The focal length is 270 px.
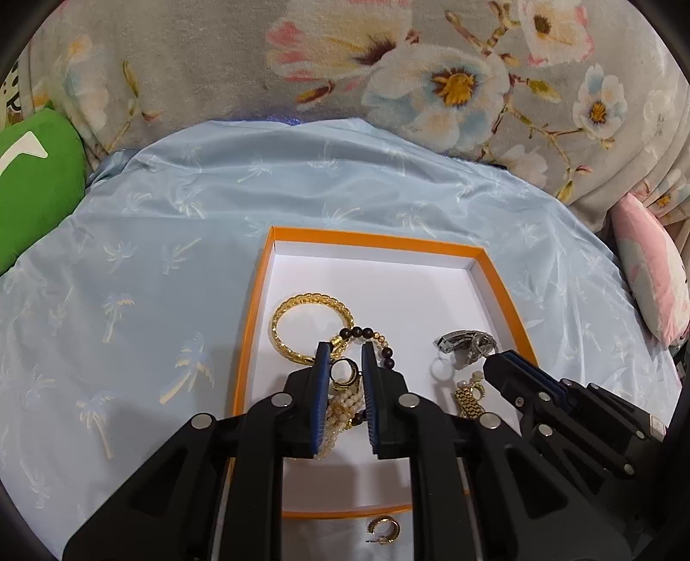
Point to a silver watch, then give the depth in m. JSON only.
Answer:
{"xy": [466, 345], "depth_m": 0.193}

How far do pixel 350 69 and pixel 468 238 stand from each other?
0.267 m

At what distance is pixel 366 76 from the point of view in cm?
27.7

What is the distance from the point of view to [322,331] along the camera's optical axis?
0.189m

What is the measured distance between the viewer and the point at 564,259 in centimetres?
30.6

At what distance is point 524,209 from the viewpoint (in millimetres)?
328

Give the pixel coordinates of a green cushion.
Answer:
(30, 194)

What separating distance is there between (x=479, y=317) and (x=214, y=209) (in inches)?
11.73

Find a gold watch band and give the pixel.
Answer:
[469, 398]

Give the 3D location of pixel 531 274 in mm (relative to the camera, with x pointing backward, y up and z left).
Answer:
(-258, 7, -221)

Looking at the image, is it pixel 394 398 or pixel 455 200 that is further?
pixel 455 200

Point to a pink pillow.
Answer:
(650, 276)

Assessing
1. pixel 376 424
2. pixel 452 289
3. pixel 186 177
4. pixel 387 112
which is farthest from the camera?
pixel 387 112

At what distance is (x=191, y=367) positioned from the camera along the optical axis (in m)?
0.152

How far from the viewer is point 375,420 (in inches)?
2.83

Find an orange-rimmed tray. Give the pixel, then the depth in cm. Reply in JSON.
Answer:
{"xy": [375, 241], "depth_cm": 23.1}

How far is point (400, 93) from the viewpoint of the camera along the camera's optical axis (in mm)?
298

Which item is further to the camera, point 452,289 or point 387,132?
point 387,132

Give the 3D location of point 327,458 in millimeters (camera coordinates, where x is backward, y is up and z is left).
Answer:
(-130, -103, 10)

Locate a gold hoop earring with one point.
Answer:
(342,372)

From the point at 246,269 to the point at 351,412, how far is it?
0.487 ft

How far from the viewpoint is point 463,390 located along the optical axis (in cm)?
16.6

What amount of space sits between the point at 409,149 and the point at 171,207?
0.299 meters
